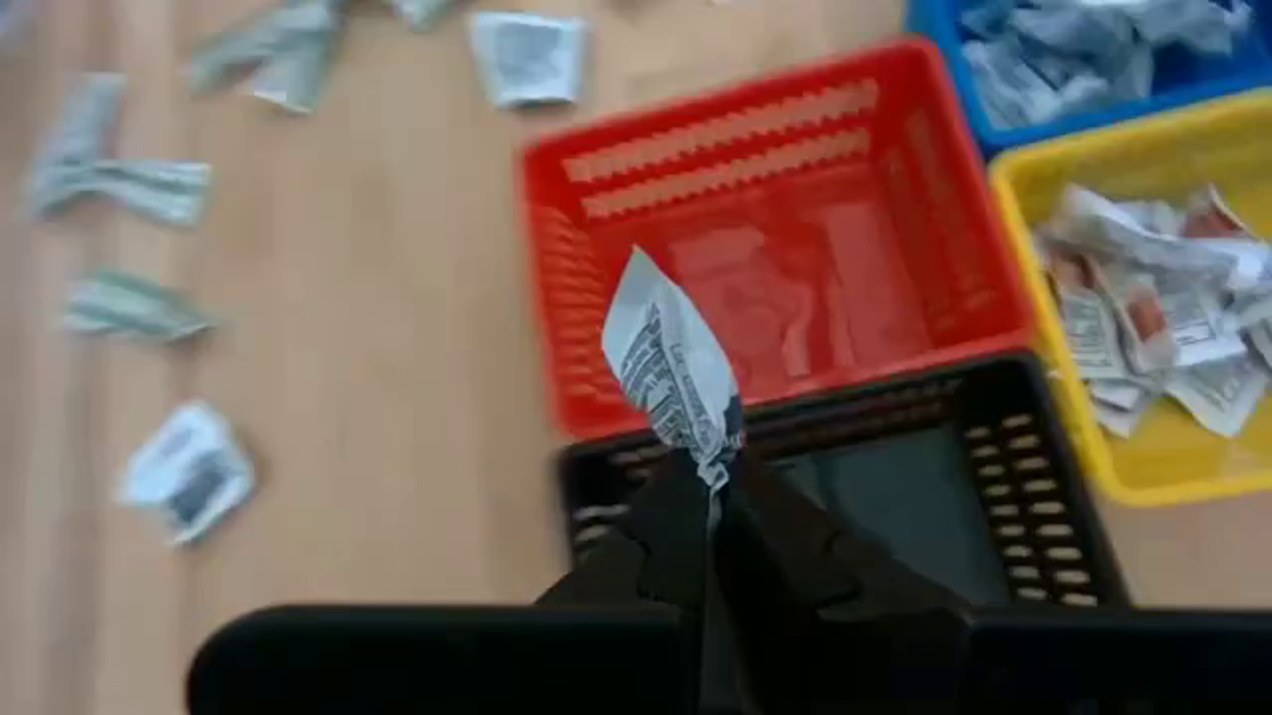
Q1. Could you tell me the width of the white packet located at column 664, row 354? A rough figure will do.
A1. 17 mm

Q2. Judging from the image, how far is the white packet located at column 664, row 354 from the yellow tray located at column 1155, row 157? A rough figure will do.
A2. 212 mm

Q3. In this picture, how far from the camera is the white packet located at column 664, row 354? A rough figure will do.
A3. 99 mm

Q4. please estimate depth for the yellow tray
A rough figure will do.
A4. 211 mm

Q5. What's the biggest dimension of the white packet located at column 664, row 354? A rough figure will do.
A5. 33 mm

